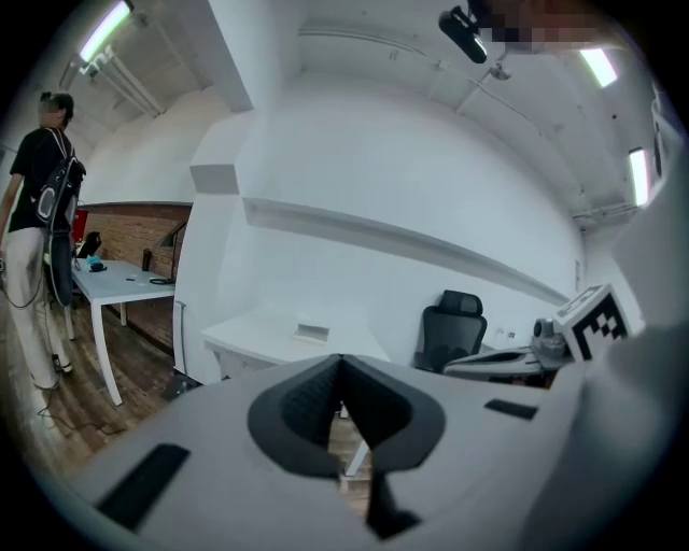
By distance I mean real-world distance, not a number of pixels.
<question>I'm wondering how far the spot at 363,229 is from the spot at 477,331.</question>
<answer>118.7 centimetres</answer>
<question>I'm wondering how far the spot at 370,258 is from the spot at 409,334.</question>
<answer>65.2 centimetres</answer>
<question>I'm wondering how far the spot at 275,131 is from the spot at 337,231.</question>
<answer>91.8 centimetres</answer>
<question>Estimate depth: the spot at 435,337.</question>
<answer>107.2 centimetres</answer>
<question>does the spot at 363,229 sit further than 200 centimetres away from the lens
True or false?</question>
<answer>false</answer>
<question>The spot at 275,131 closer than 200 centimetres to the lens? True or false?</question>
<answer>true</answer>
